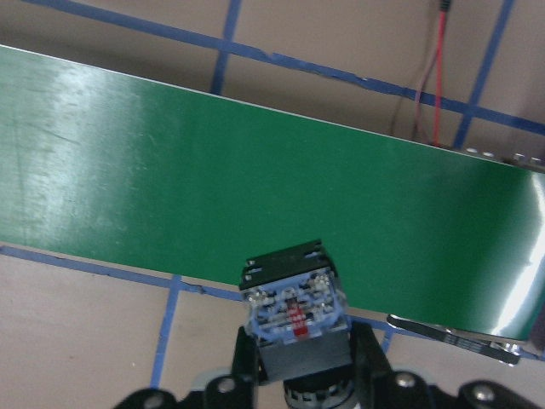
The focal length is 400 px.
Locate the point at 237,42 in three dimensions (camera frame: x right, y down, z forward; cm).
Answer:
(-3.3, -14.3, 35.0)

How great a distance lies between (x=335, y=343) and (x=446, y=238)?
22.7 centimetres

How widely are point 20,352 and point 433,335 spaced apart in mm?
430

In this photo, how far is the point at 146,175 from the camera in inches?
12.19

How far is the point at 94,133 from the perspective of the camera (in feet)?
0.98

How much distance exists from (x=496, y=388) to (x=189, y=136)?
25.5cm

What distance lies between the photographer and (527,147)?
1.264ft

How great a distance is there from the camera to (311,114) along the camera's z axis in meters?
0.37

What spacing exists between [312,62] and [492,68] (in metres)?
0.17

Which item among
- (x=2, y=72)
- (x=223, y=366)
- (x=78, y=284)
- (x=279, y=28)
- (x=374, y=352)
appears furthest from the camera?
(x=223, y=366)

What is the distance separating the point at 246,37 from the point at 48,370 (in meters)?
0.41

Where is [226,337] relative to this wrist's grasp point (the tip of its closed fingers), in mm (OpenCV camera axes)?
(-64, 87, 270)

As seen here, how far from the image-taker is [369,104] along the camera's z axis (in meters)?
0.37

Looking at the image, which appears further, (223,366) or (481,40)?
(223,366)

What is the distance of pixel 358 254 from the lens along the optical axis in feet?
1.09

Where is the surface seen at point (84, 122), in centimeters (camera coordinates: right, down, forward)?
(-14.3, -6.2, 29.7)

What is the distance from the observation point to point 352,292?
34.1cm

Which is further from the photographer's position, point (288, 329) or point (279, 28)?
point (279, 28)

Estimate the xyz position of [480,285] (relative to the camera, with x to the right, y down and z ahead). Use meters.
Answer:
(0.179, 0.070, 0.343)

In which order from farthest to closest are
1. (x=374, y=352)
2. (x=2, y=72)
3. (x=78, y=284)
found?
(x=78, y=284), (x=2, y=72), (x=374, y=352)

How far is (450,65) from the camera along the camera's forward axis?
362 mm

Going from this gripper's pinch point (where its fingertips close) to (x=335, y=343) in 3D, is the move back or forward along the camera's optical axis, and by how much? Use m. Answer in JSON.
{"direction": "back", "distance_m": 0.019}

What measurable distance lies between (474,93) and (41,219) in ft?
1.29

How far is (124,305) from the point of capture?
41.5 centimetres

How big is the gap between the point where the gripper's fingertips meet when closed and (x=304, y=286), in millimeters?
30

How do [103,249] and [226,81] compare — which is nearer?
[103,249]

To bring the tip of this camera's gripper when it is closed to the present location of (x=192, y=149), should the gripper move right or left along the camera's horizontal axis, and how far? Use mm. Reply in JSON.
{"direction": "left", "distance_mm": 75}
